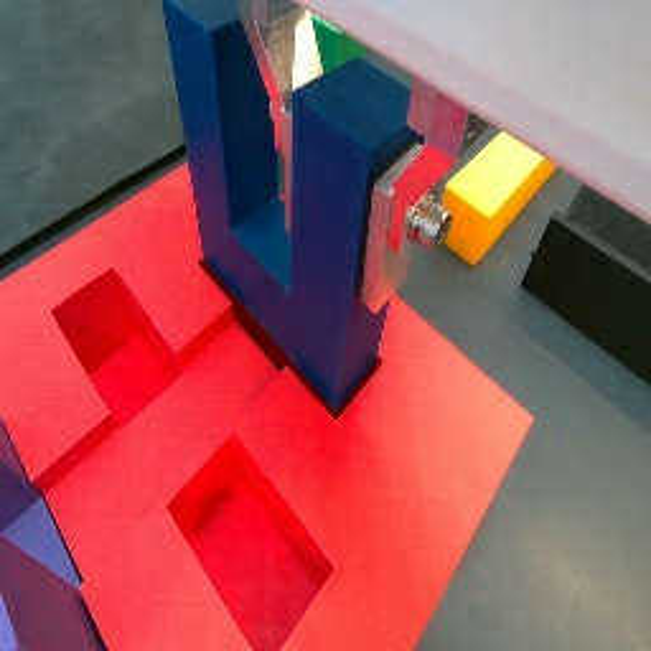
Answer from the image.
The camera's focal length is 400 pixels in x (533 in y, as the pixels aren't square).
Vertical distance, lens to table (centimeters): 21
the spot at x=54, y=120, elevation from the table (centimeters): 5
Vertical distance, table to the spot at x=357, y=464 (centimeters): 5
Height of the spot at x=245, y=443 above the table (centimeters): 5
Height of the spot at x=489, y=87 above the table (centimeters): 18
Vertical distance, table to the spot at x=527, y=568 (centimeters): 0
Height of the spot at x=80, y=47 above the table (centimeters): 7
